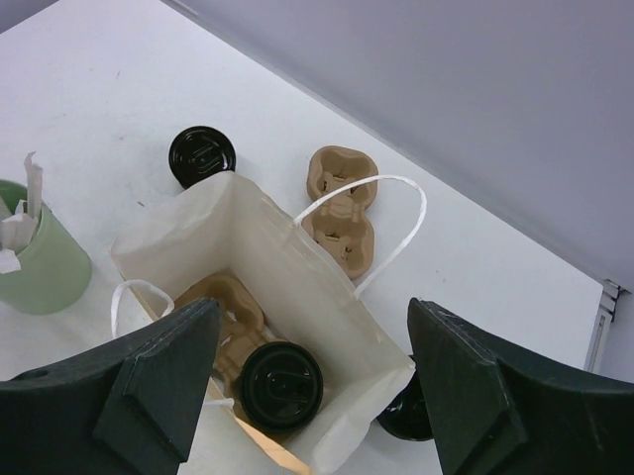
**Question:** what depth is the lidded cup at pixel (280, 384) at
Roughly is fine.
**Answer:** 39 cm

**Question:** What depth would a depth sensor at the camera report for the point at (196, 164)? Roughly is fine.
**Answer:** 55 cm

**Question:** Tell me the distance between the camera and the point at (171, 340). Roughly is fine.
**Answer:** 10 cm

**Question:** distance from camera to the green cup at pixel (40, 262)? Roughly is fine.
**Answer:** 40 cm

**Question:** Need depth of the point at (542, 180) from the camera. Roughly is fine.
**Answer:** 63 cm

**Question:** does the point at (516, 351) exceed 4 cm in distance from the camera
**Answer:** Yes

